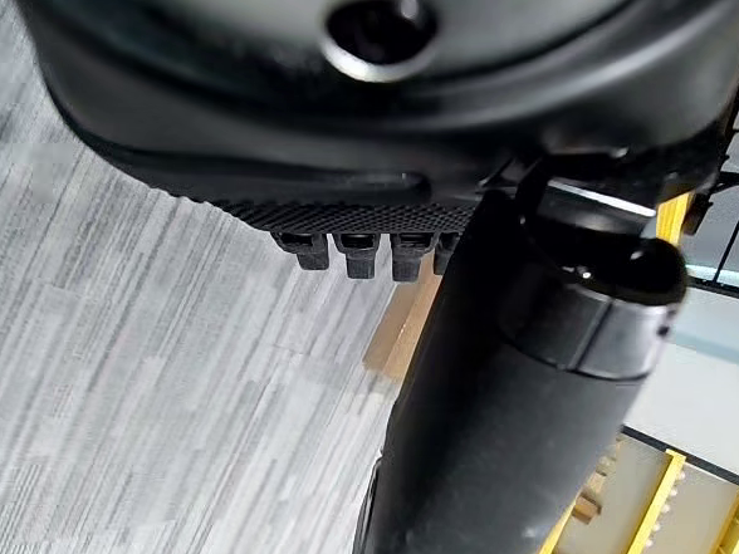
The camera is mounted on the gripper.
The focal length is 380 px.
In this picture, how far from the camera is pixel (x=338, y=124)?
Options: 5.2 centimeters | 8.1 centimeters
5.2 centimeters
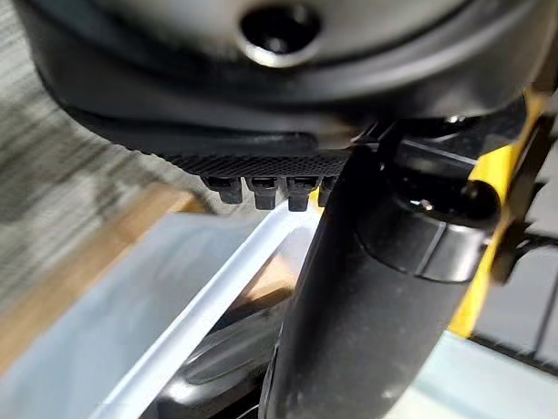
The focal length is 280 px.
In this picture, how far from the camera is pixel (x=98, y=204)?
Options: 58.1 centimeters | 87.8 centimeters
58.1 centimeters
